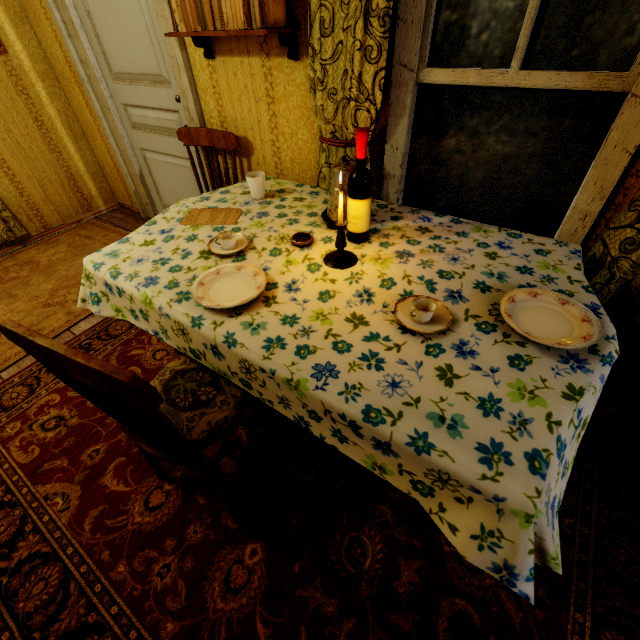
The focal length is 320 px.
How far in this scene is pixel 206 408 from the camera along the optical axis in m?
1.22

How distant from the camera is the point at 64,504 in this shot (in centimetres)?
155

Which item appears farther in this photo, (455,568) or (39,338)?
(455,568)

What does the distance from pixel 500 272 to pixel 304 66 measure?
5.12 feet

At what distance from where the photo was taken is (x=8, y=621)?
1249 mm

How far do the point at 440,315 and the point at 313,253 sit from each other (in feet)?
2.12

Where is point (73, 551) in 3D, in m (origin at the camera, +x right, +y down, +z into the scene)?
(-1.08, 1.02, 1.41)

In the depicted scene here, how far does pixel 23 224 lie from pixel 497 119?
173 inches

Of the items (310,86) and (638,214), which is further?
(310,86)

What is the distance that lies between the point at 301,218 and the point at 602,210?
1411 mm

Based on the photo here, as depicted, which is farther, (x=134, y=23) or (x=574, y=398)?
(x=134, y=23)

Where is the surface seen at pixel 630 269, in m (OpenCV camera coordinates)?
(1.35, -0.22, 1.39)

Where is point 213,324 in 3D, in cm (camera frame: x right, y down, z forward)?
(-39, 2, 116)

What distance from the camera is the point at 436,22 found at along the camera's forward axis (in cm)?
143

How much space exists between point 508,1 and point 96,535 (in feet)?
9.37

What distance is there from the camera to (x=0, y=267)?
3125 millimetres

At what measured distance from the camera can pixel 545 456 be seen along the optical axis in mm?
777

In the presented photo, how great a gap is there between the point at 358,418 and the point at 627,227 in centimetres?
139

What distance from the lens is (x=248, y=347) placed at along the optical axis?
1.08 m

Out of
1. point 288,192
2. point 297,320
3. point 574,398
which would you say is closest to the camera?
point 574,398

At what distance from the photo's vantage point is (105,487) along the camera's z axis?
1.60 m

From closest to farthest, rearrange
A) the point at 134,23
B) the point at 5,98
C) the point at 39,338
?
the point at 39,338 → the point at 134,23 → the point at 5,98

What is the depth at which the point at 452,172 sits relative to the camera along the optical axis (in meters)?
1.76
